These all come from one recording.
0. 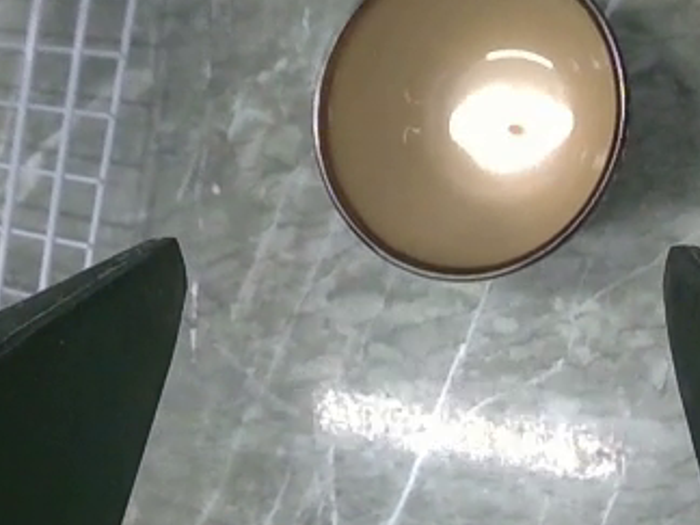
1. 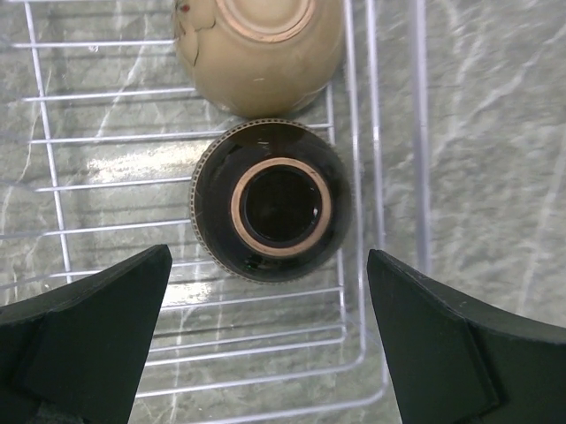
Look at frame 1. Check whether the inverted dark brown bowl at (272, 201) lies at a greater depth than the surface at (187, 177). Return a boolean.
False
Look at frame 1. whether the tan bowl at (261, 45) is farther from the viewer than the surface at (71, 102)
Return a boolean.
False
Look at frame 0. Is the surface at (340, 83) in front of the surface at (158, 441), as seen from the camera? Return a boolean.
True
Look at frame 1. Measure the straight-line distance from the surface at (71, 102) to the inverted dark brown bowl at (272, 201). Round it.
~17 cm
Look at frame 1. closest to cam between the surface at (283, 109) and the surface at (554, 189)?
That would be the surface at (283, 109).
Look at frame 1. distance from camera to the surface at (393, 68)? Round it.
Roughly 27 cm.
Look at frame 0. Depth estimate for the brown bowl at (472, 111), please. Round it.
Somewhere near 33 cm.
